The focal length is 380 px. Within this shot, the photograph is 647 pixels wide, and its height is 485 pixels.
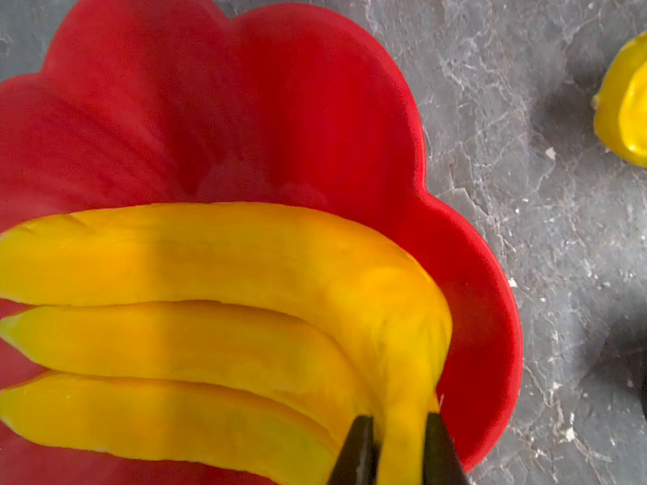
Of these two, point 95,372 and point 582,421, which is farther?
point 95,372

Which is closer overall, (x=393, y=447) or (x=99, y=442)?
(x=393, y=447)

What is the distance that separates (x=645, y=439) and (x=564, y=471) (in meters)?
0.035

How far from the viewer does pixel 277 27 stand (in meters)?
0.129

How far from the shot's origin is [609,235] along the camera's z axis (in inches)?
5.22

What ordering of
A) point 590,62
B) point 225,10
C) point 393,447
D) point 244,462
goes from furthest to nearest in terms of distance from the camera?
point 225,10 → point 244,462 → point 590,62 → point 393,447

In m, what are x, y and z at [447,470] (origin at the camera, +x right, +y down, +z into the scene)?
(0.024, 0.041, 0.072)

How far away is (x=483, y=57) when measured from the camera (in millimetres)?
145

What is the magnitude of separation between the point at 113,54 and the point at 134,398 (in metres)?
0.129

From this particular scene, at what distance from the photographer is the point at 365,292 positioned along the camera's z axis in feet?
0.363

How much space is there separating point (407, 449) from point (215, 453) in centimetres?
11.3

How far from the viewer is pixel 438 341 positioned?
0.321ft

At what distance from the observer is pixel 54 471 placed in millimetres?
214

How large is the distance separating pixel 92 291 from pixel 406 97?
13.4 centimetres

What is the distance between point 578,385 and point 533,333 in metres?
0.027

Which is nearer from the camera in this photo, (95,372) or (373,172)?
(373,172)

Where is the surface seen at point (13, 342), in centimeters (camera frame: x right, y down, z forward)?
(-12.2, 3.7, 18.2)

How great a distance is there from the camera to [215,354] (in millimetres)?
155

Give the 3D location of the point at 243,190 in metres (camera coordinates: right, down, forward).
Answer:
(-0.036, -0.024, 0.194)

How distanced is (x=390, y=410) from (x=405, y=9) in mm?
148

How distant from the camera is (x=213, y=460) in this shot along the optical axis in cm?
16.7

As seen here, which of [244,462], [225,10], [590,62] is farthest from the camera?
[225,10]

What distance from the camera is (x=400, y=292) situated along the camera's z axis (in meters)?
0.107
